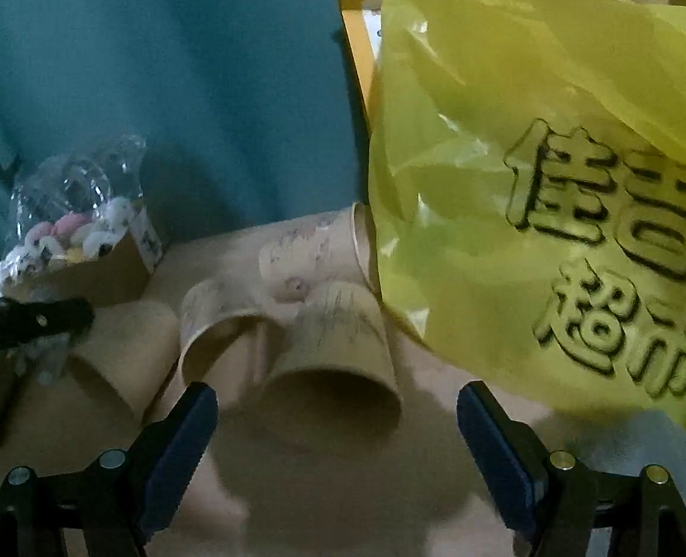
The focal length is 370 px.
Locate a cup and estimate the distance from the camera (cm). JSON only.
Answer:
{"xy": [335, 365], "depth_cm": 15.4}

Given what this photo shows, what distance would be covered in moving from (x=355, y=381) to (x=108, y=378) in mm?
159

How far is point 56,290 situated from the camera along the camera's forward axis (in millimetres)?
308

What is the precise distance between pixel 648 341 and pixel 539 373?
0.07m

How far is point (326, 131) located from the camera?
1.150ft

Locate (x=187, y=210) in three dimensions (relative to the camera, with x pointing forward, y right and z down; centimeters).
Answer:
(43.5, -20.0, -8.8)

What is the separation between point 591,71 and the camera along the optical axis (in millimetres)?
98

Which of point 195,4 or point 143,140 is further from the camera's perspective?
point 143,140

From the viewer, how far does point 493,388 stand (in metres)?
0.20

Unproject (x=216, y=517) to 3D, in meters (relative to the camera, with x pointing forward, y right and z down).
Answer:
(0.165, -0.071, 0.134)

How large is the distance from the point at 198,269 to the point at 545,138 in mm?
354

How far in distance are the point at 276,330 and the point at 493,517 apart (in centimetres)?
16.6

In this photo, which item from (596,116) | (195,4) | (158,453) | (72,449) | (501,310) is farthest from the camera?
(195,4)

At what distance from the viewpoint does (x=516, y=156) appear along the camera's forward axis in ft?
0.54

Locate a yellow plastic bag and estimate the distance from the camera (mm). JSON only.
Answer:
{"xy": [579, 165], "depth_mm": 149}

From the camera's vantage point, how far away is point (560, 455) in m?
0.07

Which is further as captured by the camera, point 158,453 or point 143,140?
point 143,140

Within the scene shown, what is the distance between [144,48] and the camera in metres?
0.31

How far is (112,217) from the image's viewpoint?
1.184 feet
